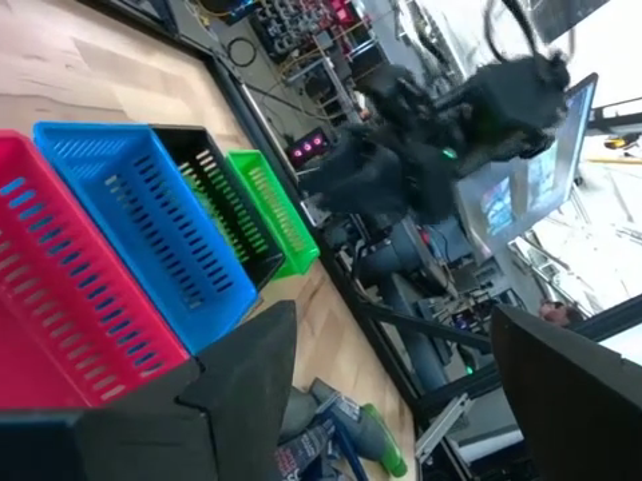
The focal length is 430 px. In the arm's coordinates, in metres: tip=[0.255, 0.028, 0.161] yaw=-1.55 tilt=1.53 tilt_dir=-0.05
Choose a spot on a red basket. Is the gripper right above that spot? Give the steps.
Red basket: pixel (50, 338)
Spot straight below the gripper: left of the picture
Error right in the picture: about -0.023 m (measured in the arm's xy plane; from this camera angle, the point appears right of the landing spot)
Error up in the picture: about 0.078 m
Picture right, in the arm's axes = (cos(yaw), sin(yaw)) = (cos(-1.55), sin(-1.55)) = (0.021, -1.000)
Picture up, in the arm's axes = (-sin(yaw), cos(yaw)) = (1.000, 0.021)
Move = error right * picture right + error up * picture up = -0.023 * (0.021, -1.000) + 0.078 * (1.000, 0.021) = (0.078, 0.025) m
Target = tip + move = (0.255, 0.028) + (0.078, 0.025) = (0.333, 0.053) m
Distance to move = sqrt(0.078^2 + 0.025^2) = 0.082 m
Lined up (within 0.02 m)? 0.082 >= 0.02, so no
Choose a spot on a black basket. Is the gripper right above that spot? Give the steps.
Black basket: pixel (207, 171)
Spot straight below the gripper: left of the picture
Error right in the picture: about -0.037 m (measured in the arm's xy plane; from this camera angle, the point appears right of the landing spot)
Error up in the picture: about 0.310 m
Picture right, in the arm's axes = (cos(yaw), sin(yaw)) = (cos(-1.55), sin(-1.55)) = (0.021, -1.000)
Picture up, in the arm's axes = (-sin(yaw), cos(yaw)) = (1.000, 0.021)
Move = error right * picture right + error up * picture up = -0.037 * (0.021, -1.000) + 0.310 * (1.000, 0.021) = (0.309, 0.044) m
Target = tip + move = (0.255, 0.028) + (0.309, 0.044) = (0.564, 0.072) m
Distance to move = sqrt(0.309^2 + 0.044^2) = 0.312 m
Lined up (within 0.02 m)? 0.312 >= 0.02, so no
